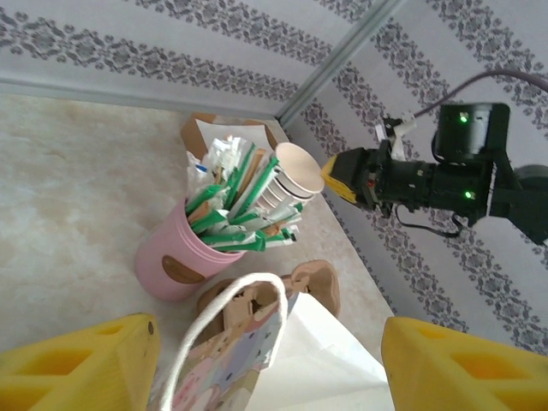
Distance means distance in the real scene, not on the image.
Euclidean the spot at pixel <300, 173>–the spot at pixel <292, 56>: 46 centimeters
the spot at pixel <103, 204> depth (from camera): 49 centimeters
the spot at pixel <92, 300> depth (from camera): 42 centimeters
